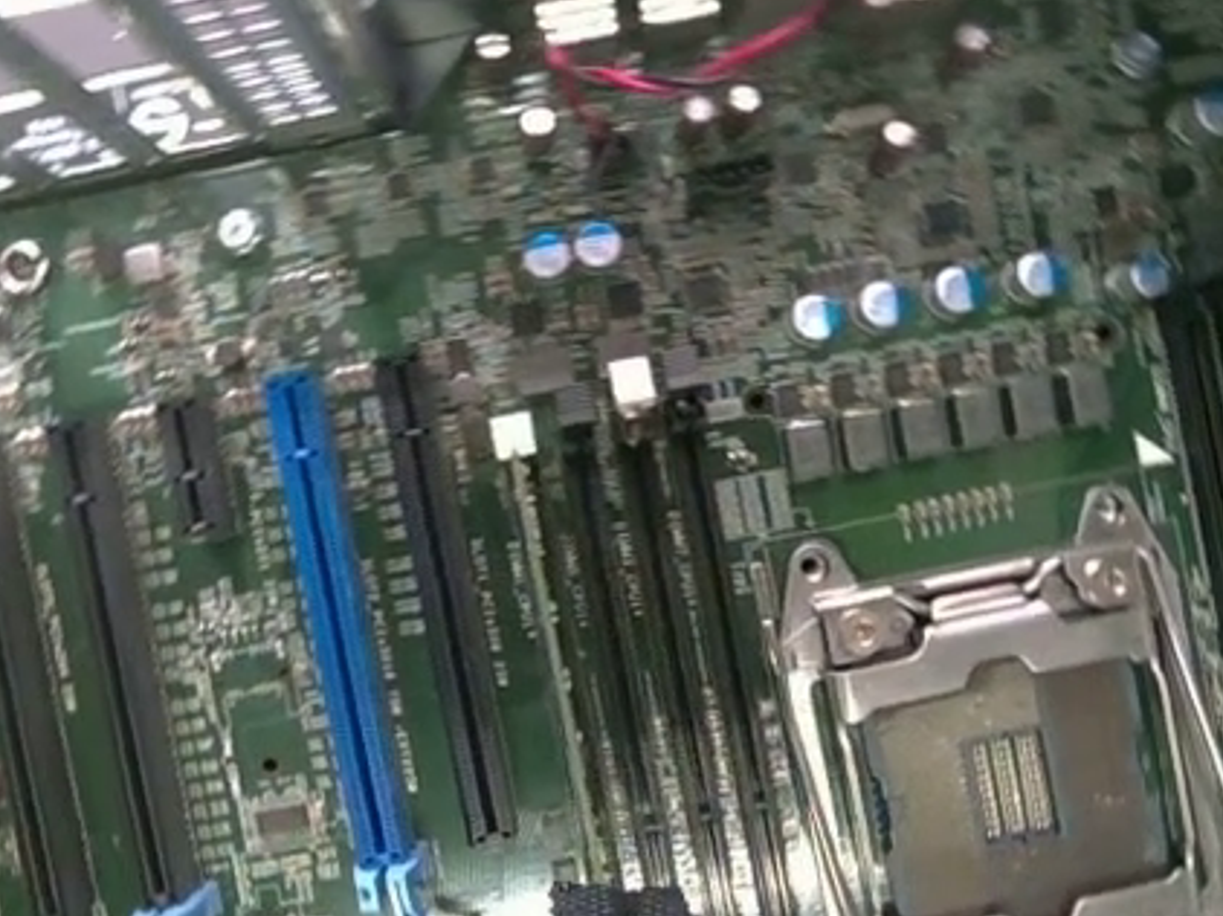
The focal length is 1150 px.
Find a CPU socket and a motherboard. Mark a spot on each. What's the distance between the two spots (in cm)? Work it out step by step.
CPU socket: pixel (1027, 821), depth: about 21.3 cm
Motherboard: pixel (757, 494), depth: about 21.5 cm
Gap in the image plane: about 7.9 cm
Depth gap = 21.5 - 21.3 = 0.2 cm
Total distance = sqrt(gap in the image plane^2 + depth gap^2) = sqrt(7.9^2 + 0.2^2) = 7.9 cm
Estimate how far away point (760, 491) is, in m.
0.215
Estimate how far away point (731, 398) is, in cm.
21.6
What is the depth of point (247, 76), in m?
0.181
